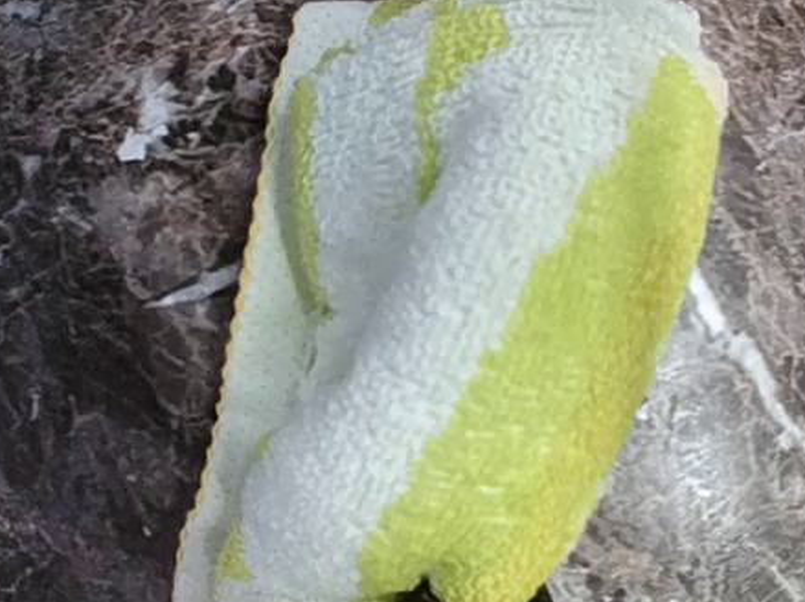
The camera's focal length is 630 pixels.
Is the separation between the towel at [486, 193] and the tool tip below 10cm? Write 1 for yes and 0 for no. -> 1
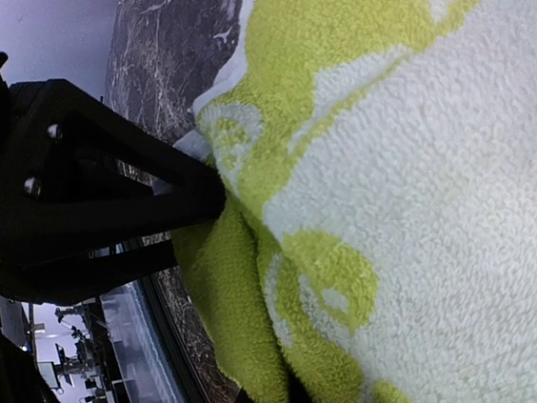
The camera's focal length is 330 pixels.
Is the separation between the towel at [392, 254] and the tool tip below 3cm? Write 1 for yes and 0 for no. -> 0
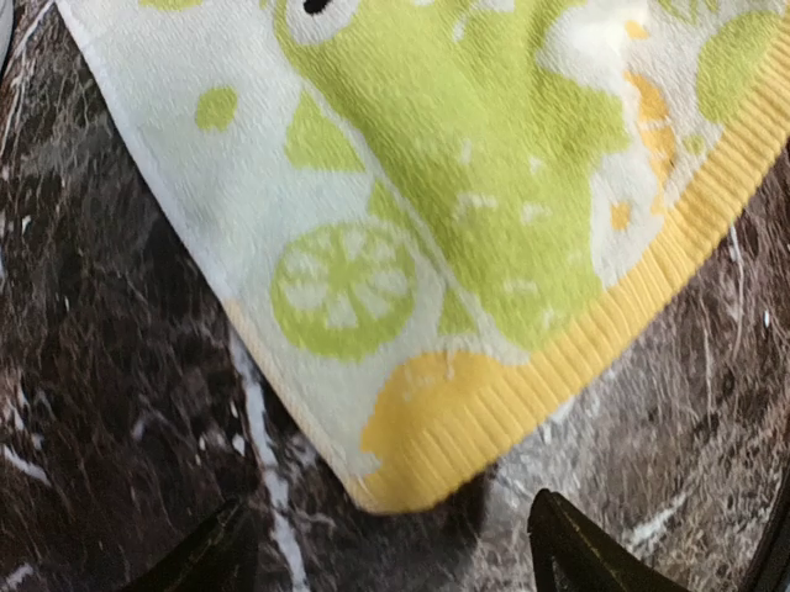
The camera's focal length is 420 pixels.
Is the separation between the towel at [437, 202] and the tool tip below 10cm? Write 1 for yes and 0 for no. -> 1
